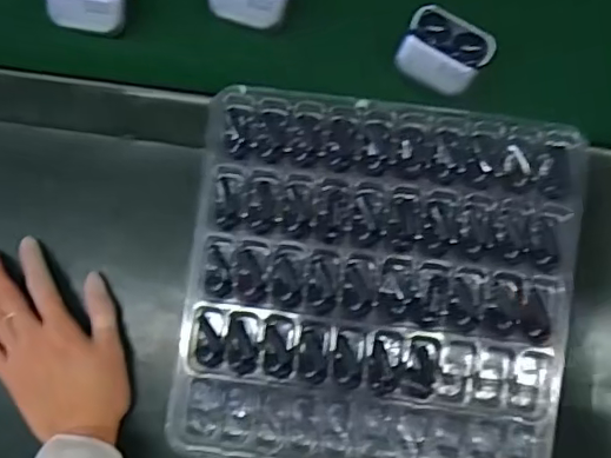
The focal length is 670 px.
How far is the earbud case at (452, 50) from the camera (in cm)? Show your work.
Opposite edges: (411, 18), (491, 60)
Physical size ≈ 6.6 cm
Size in the image = sqrt((491 - 411)^2 + (60 - 18)^2) = 90 px
Distance from the camera = focal length * physical size / size in the image = 670 * 6.6 / 90 = 49.1 cm
